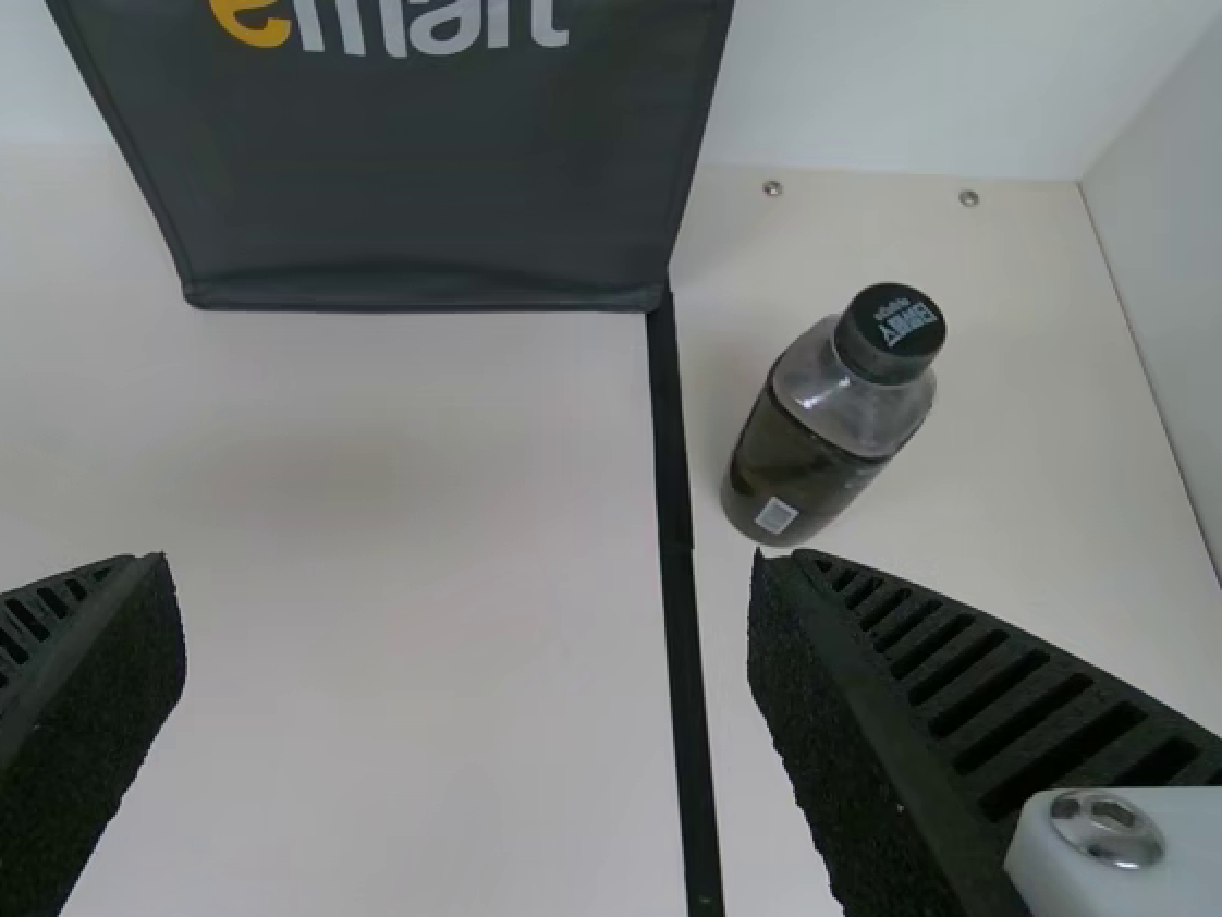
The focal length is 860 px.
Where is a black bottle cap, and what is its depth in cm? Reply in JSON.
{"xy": [889, 332], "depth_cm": 33.6}
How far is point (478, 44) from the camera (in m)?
0.36
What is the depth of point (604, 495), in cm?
48.6
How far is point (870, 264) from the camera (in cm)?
56.8
